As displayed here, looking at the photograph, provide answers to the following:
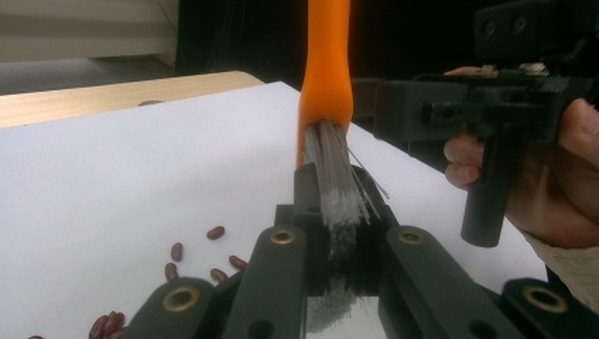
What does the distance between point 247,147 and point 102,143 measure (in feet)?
0.509

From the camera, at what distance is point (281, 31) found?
1177 millimetres

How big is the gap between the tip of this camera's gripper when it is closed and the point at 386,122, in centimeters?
4.8

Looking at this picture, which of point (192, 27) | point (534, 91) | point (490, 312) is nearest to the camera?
point (490, 312)

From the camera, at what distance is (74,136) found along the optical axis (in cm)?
30.8

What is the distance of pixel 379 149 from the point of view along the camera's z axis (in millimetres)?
491

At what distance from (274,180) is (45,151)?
219 millimetres

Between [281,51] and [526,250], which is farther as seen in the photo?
[281,51]

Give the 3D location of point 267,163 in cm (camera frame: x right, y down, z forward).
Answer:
(-3.9, -0.8, 37.1)

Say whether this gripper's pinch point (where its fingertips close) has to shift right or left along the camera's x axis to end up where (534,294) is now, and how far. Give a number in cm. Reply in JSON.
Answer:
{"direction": "right", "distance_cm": 3.5}

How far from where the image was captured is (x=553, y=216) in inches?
7.55

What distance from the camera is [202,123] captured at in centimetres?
39.9

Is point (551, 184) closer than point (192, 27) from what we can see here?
Yes

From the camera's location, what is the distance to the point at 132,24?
4.458ft

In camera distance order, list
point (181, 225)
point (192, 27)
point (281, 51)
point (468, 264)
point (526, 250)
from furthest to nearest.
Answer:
point (192, 27) → point (281, 51) → point (526, 250) → point (468, 264) → point (181, 225)

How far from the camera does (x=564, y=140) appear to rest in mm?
155

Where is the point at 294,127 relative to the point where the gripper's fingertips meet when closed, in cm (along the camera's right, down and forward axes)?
(-1.8, -7.1, 35.0)

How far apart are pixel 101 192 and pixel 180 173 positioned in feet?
0.234

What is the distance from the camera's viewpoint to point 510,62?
0.177m

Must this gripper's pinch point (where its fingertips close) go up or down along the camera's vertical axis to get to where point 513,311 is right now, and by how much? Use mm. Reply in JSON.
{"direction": "down", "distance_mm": 18}

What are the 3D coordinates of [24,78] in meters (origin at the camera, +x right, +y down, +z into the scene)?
(-1.177, -0.391, 1.303)

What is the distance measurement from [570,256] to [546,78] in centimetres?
12.2

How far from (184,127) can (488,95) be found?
332 mm

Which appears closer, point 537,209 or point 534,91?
point 534,91

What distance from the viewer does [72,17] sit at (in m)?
1.196

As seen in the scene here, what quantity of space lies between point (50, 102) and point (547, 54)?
0.486m

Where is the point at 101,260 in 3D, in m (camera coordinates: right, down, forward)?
(-0.141, 0.064, 0.215)
